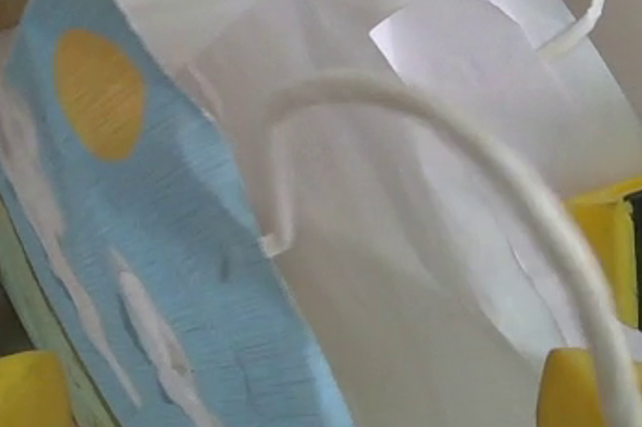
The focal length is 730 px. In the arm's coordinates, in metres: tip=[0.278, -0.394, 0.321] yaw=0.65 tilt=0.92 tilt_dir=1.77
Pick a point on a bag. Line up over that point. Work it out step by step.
Bag: pixel (324, 405)
Spot straight below the gripper: (11, 384)
Gap right in the picture ≈ 0.028 m
Gap up in the picture ≈ -0.003 m
Picture right, in the arm's axes = (cos(yaw), sin(yaw)) = (cos(0.65), sin(0.65)) = (0.796, 0.605)
Picture up, in the arm's axes = (-sin(yaw), cos(yaw)) = (-0.605, 0.796)
Move = gap right × picture right + gap up × picture up = 0.028 × (0.796, 0.605) + (-0.003) × (-0.605, 0.796) = (0.024, 0.015) m
New position = tip + move = (0.278, -0.394) + (0.024, 0.015) = (0.302, -0.379) m
Length of the move = √(0.024² + 0.015²) = 0.028 m
Lined up already (within 0.02 m)? 0.028 ≥ 0.02, so no
